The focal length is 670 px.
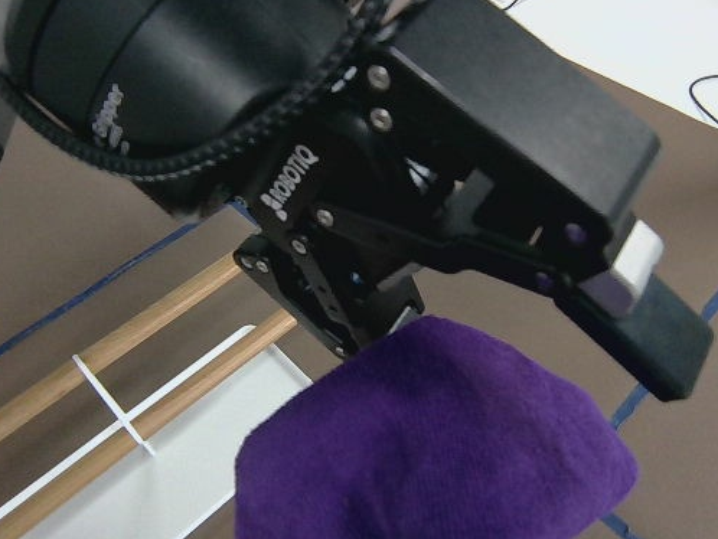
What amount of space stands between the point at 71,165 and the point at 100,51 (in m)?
0.62

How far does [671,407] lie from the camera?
490 millimetres

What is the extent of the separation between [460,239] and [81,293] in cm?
52.4

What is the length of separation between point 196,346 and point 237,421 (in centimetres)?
8.1

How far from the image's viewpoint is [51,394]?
40.2cm

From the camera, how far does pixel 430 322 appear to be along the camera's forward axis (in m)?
0.19

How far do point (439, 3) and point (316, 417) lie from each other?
0.346 feet

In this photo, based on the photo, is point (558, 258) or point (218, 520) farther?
point (218, 520)

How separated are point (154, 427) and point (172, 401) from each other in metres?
0.02

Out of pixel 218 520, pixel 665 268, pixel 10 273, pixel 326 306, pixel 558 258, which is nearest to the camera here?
pixel 558 258

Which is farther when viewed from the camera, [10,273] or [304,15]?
[10,273]

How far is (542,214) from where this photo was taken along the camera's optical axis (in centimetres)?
14.5

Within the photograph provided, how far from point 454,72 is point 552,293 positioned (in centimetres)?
5.6

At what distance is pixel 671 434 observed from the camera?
47.7cm

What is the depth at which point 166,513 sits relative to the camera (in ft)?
1.56

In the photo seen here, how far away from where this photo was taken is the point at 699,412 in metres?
0.48

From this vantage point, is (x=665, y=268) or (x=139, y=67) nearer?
(x=139, y=67)

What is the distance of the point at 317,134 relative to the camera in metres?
0.16

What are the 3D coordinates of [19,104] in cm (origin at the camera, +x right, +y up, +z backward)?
(-8.5, 4.2, -16.9)

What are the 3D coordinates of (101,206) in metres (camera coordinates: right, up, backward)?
(-0.257, 0.063, -0.672)

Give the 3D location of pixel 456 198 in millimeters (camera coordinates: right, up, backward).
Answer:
(23, 17, -159)

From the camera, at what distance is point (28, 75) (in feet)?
0.53

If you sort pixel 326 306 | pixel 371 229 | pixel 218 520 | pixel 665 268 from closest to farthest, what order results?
pixel 371 229 < pixel 326 306 < pixel 218 520 < pixel 665 268
